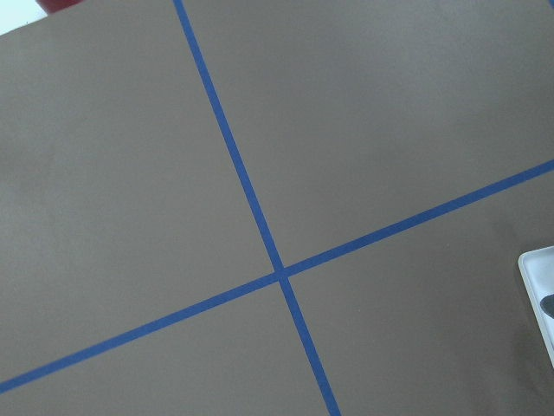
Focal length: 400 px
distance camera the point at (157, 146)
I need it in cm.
About 44.8 cm
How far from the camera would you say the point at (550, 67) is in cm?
About 43.8 cm
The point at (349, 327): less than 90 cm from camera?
Yes
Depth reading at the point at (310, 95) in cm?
About 44.9 cm
